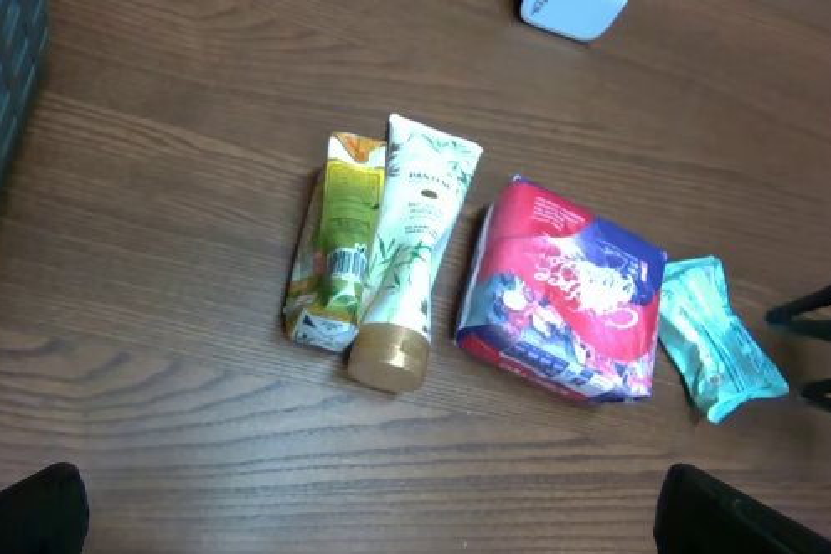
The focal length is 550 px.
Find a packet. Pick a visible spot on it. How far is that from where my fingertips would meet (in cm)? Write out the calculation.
Where the fingertips would meet: pixel (356, 494), depth ≈ 9.5 cm
Packet: pixel (731, 374), depth ≈ 41.2 cm
Ahead = object depth − fingertip depth = 41.2 − 9.5 = 31.7 cm
Right of the fingertips ≈ 28.3 cm
Down from the fingertips ≈ 2.1 cm
Total distance = √(ahead² + right² + down²) = √(31.7² + 28.3² + 2.1²) = 42.5 cm
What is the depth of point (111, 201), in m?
0.350
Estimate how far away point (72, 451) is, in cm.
30.1
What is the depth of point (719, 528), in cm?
7.5
